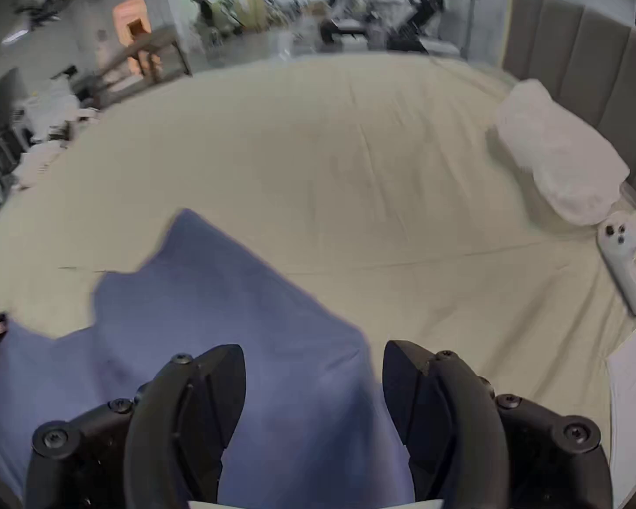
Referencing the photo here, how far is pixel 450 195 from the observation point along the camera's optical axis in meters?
0.22

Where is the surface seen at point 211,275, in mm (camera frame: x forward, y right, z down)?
(189, -85, 17)

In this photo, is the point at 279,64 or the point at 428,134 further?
the point at 279,64

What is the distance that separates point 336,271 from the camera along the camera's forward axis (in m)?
0.19

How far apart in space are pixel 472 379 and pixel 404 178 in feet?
0.70

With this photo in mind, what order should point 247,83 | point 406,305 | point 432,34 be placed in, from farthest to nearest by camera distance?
point 432,34, point 247,83, point 406,305

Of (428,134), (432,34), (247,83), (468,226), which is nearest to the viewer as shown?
(468,226)

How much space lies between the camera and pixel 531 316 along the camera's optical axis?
0.480 ft

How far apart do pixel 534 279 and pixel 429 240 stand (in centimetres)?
10.5

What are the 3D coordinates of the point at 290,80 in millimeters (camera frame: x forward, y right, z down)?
(439, -59, -367)

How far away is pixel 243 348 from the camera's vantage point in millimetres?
154

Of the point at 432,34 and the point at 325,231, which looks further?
the point at 432,34

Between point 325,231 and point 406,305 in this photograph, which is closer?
point 406,305

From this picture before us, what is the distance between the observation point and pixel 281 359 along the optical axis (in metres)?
0.15

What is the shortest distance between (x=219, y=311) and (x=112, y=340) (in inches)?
4.44

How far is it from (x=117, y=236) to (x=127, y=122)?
1.521 feet

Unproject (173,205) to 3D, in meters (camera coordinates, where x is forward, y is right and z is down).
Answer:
(0.245, -0.162, -0.052)

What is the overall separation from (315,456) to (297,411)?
3.1cm

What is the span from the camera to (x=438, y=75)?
42.8 cm

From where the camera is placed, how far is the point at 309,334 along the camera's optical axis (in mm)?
157

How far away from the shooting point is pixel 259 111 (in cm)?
35.5

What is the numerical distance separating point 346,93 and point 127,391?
49.3 cm

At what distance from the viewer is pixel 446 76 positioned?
42.5 centimetres
